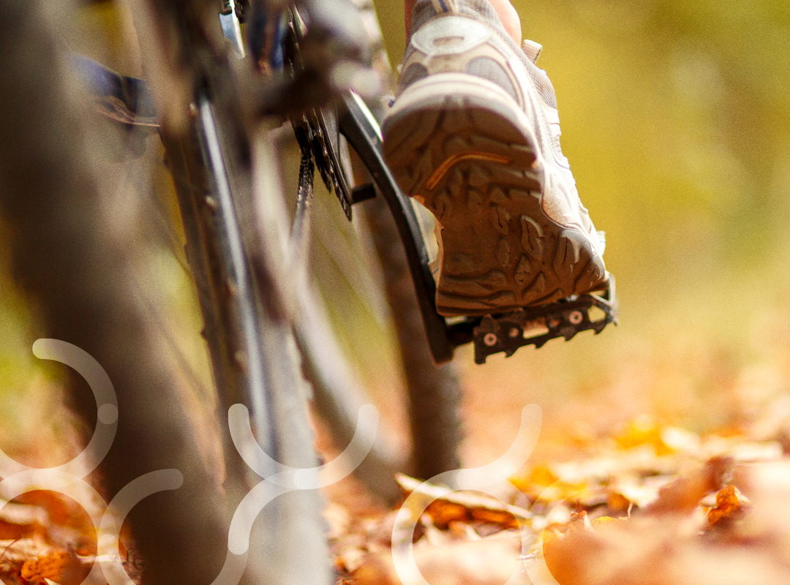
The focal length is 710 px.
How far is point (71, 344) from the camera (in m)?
0.33
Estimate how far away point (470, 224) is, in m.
0.44
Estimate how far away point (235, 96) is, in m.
0.40
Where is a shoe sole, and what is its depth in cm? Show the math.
Pixel: (485, 199)
Endpoints: (421, 82), (542, 303)
Size in pixels = sqrt((542 - 421)^2 + (303 - 82)^2) = 252 px
True size: about 15.1 cm
Distance from the camera = focal length * true size / size in pixels = 710 * 15.1 / 252 = 42.5 cm
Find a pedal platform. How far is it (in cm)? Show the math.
Pixel: (544, 324)
Endpoints: (473, 343), (615, 303)
Size in pixels = sqrt((615 - 473)^2 + (343 - 303)^2) = 148 px
True size: about 10.7 cm
Distance from the camera = focal length * true size / size in pixels = 710 * 10.7 / 148 = 51.3 cm
